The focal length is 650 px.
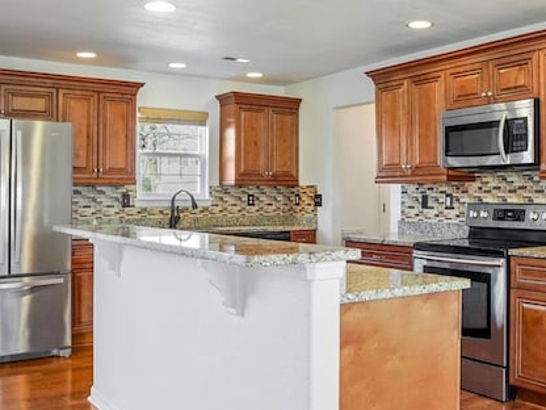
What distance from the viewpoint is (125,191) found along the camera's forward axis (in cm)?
613

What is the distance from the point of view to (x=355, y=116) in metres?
6.71

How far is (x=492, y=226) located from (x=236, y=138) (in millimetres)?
2725

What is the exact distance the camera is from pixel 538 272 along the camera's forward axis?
11.8 ft

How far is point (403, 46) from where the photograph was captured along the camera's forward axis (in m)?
5.02

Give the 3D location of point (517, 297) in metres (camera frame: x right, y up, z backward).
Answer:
(1.41, -0.53, -3.69)

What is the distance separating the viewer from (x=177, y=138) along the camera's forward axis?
655 cm

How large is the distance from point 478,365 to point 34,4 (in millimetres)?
3454

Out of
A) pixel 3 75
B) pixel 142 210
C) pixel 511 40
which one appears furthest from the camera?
pixel 142 210

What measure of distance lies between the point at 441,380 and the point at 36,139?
3592 mm

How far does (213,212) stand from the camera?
21.7 ft

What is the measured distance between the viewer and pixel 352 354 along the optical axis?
2140 mm

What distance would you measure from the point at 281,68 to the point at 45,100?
2.04 m

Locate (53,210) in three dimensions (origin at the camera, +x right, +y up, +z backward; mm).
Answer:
(-1619, -45, -4943)

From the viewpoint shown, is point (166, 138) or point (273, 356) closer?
point (273, 356)

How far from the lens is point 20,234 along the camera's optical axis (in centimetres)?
483

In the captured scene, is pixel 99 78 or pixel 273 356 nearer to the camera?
pixel 273 356

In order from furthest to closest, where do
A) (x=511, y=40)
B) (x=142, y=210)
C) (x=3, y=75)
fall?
(x=142, y=210)
(x=3, y=75)
(x=511, y=40)

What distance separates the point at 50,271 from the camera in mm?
4973

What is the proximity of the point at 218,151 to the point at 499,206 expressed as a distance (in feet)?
10.0

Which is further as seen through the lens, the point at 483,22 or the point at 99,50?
the point at 99,50

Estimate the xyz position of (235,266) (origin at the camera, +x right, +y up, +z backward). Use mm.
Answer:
(-130, -214, -2299)

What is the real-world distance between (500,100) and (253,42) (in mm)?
1873
